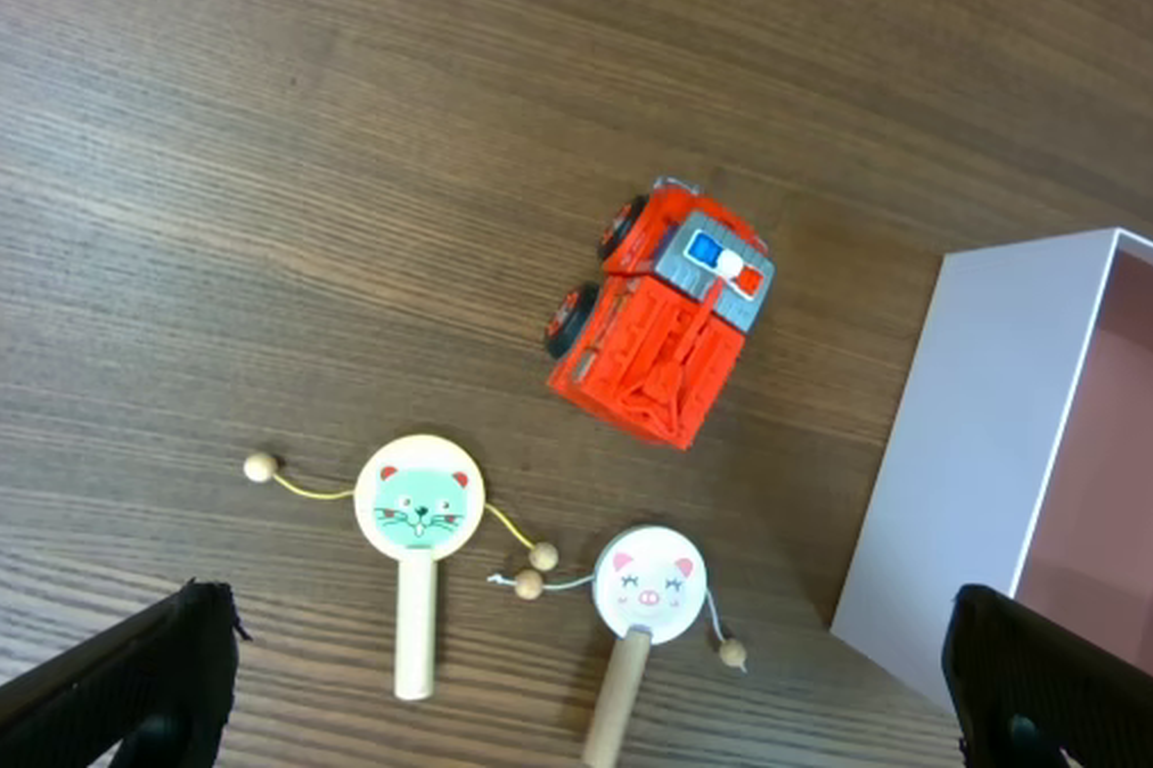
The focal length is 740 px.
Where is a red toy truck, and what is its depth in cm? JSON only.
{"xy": [643, 333], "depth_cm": 25.0}
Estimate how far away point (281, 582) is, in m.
0.288
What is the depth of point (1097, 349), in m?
0.381
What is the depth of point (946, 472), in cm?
30.8
